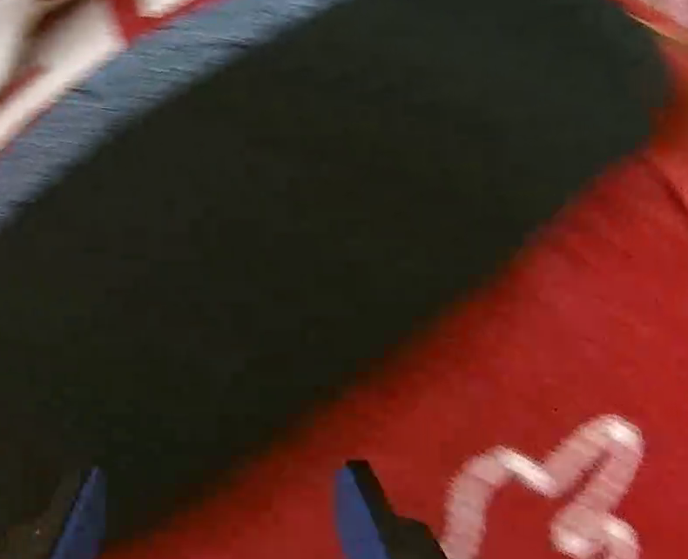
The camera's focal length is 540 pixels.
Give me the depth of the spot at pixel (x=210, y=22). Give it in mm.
184 mm
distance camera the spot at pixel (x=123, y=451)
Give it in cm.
15.1 cm
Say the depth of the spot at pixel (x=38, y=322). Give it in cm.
16.5 cm
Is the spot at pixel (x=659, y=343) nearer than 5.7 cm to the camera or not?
No
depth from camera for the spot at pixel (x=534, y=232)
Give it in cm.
15.4 cm
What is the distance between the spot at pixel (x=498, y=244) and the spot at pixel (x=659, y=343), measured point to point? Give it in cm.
5.8 cm
